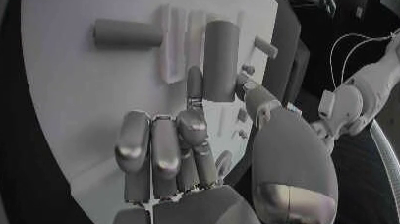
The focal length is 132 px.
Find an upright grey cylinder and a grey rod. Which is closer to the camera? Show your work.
Upright grey cylinder: pixel (220, 56), depth ≈ 11.5 cm
Grey rod: pixel (124, 31), depth ≈ 7.0 cm
Compare the depths: 7.0 < 11.5
Closer: grey rod
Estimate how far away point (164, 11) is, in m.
0.093
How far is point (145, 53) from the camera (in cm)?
9.9
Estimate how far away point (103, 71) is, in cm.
7.6
